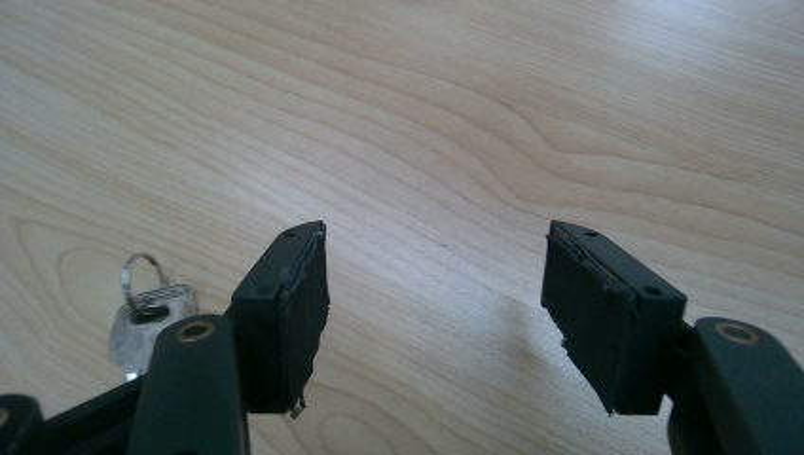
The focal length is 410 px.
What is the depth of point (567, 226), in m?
0.095
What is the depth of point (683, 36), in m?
0.170
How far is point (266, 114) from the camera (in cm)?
17.3
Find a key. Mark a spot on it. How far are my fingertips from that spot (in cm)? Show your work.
Where the fingertips would meet: at (433, 251), depth ~ 11.2 cm
Key: at (164, 306), depth ~ 13.1 cm
Forward = object depth - fingertip depth = 13.1 - 11.2 = 1.9 cm
Right of the fingertips ~ -8.5 cm
Down from the fingertips ~ 1.9 cm
Straight-line distance = sqrt(forward**2 + right**2 + down**2) = sqrt(1.9**2 + (-8.5)**2 + 1.9**2) = 8.9 cm
